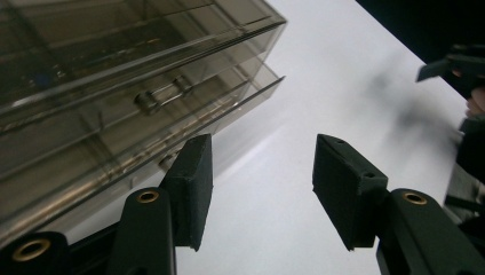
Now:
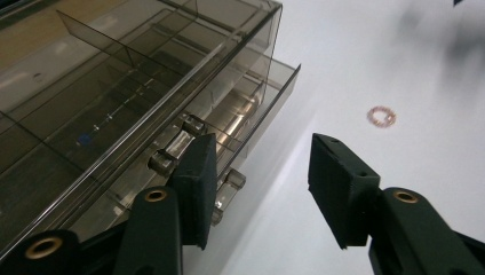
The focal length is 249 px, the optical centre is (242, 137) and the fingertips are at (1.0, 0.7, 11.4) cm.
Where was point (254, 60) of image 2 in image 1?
[247, 57]
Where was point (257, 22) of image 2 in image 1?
[261, 26]
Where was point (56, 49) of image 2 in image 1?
out of view
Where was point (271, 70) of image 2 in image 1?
[259, 73]
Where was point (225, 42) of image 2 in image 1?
[227, 32]
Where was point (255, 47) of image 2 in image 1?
[252, 47]
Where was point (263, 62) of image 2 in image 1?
[254, 63]
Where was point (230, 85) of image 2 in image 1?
[218, 70]
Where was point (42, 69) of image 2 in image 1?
out of view
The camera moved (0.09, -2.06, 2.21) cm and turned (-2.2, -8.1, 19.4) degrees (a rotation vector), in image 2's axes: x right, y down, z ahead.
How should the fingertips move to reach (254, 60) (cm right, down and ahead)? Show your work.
Same point in image 1: (247, 57)
Lens distortion: small
With the camera's turn undone = (247, 57) rotated by (2.2, 8.1, -19.4) degrees = (253, 43)
Parallax in y = 43 - 60 = -17 px
Pixels from centre = 43 - 137 = -94 px
Depth = (focal length * move down - pixels from centre * move ahead) / parallax = (249 * (-2.06) - (-94) * 2.21) / (-17) = (-512.94 - (-207.74)) / (-17) = -305.2 / (-17) = 18.0 cm
Right of the camera = (x - centre x) * depth / focal length = (254 - 242) * 18.0 / 249 = 0.9 cm
Down from the camera = (y - centre y) * depth / focal length = (60 - 137) * 18.0 / 249 = -5.6 cm
Offset = (right, down, depth) - fingertips = (0.9, -5.6, 18.0) - (1.0, 0.7, 11.4) = (-0.1, -6.3, 6.6) cm
If I closed now, would that point be between the fingertips? no
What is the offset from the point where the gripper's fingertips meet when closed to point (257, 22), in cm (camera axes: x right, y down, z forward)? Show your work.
Same point in image 1: (261, 26)
Lens distortion: small
With the camera's turn undone = (261, 26) rotated by (2.2, 8.1, -19.4) degrees = (256, 7)
Parallax in y = 7 - 22 = -15 px
Pixels from centre = 7 - 137 = -130 px
Depth = (focal length * move down - pixels from centre * move ahead) / parallax = (249 * (-2.06) - (-130) * 2.21) / (-15) = (-512.94 - (-287.3)) / (-15) = -225.64 / (-15) = 15.0 cm
Right of the camera = (x - centre x) * depth / focal length = (257 - 242) * 15.0 / 249 = 0.9 cm
Down from the camera = (y - centre y) * depth / focal length = (22 - 137) * 15.0 / 249 = -6.9 cm
Offset = (right, down, depth) - fingertips = (0.9, -6.9, 15.0) - (1.0, 0.7, 11.4) = (-0.1, -7.6, 3.6) cm
If I closed now, would that point be between the fingertips? no
